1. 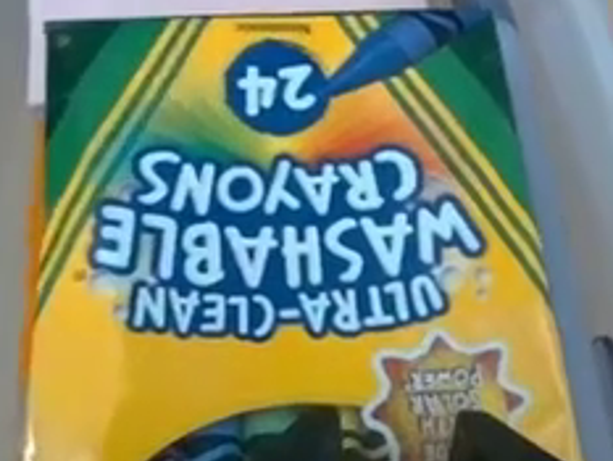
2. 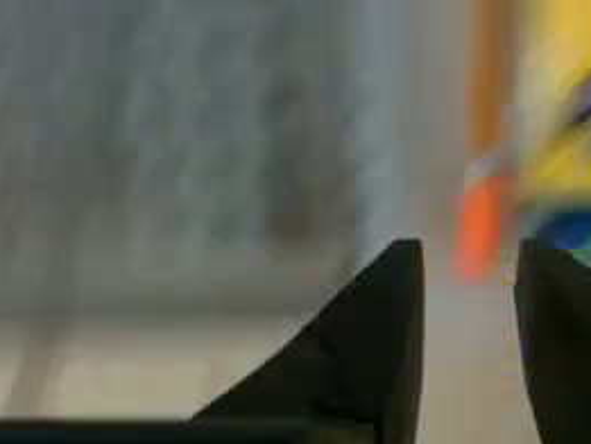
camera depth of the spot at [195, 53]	21.7 cm
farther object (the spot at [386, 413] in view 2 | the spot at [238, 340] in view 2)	the spot at [238, 340] in view 2
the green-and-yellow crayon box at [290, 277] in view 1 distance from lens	10.9 cm
